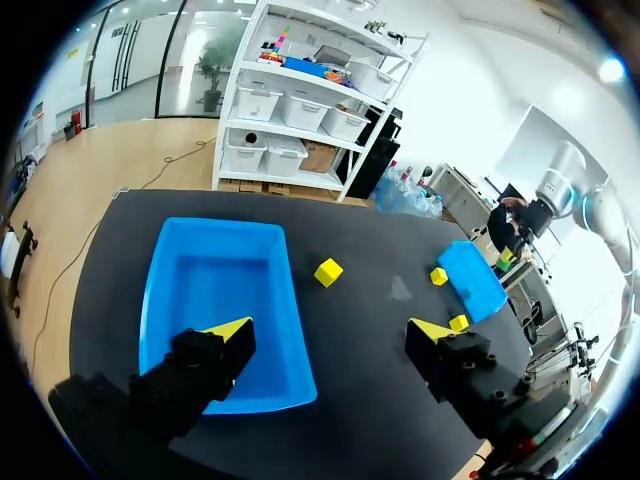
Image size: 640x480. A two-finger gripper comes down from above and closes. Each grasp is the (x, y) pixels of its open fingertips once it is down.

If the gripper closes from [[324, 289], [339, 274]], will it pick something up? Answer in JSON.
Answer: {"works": true}

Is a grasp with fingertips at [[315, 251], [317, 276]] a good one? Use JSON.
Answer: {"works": false, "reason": "finger_hits_object"}

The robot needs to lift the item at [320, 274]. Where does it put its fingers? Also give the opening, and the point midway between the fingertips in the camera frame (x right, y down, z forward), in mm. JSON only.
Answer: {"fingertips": [[315, 265], [338, 286]], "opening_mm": 52, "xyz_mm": [-5, 53, 348]}

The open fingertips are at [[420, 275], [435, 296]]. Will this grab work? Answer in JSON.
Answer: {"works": false, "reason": "misses"}

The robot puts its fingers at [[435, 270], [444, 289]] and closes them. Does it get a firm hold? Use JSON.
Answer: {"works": true}

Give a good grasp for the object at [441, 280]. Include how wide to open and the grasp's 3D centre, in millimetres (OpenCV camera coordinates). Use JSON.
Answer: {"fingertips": [[429, 269], [443, 287]], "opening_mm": 61, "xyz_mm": [266, 85, 473]}

